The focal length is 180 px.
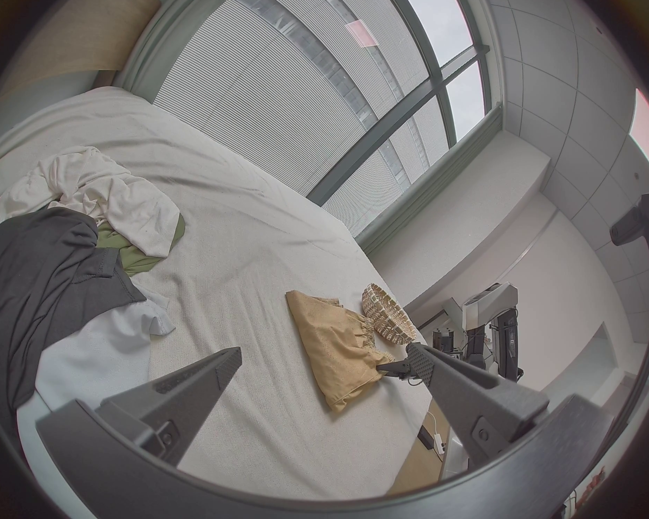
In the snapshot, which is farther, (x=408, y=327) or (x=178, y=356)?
(x=408, y=327)

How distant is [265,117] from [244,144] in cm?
22.3

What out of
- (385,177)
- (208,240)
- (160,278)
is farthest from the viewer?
(385,177)

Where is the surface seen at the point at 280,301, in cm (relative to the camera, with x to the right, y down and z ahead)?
(-9.7, 9.2, 38.5)

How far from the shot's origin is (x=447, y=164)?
1587 mm

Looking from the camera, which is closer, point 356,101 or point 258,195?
point 258,195

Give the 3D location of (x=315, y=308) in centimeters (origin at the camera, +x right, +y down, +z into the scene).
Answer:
(-2.1, 11.3, 40.8)

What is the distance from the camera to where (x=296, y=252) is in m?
0.586

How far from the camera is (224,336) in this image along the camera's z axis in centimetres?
23.9

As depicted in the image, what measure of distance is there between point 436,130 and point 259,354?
2249 mm

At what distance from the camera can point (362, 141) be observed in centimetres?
130.5

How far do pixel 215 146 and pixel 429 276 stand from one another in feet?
7.100

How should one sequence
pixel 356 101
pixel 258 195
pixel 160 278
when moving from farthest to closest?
pixel 356 101
pixel 258 195
pixel 160 278

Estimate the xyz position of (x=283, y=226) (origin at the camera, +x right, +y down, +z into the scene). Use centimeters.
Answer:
(-15.0, -12.0, 64.7)

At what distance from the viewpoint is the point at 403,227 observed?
2071 millimetres

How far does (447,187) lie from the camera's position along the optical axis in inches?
72.57

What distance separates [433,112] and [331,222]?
1497mm

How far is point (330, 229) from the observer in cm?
115.6

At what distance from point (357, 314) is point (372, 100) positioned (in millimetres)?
1521

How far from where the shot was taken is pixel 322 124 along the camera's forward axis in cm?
110.8

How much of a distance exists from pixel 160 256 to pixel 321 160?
1384 millimetres

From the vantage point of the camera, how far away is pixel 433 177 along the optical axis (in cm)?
165.9

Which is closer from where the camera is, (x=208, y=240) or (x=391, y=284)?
(x=208, y=240)
